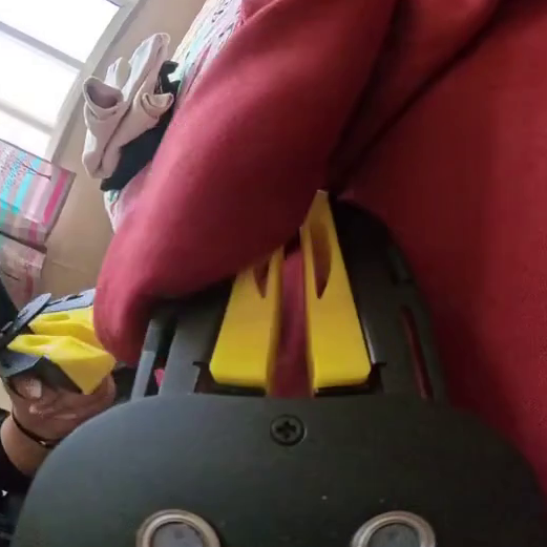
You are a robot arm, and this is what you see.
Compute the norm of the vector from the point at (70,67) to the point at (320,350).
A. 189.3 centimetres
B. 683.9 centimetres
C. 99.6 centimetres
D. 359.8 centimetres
A.
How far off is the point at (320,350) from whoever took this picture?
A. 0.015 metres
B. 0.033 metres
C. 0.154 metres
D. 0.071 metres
D.
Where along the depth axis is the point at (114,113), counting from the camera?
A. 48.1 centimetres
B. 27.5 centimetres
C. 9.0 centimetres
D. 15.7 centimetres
A.
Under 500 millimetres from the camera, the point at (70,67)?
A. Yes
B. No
B.
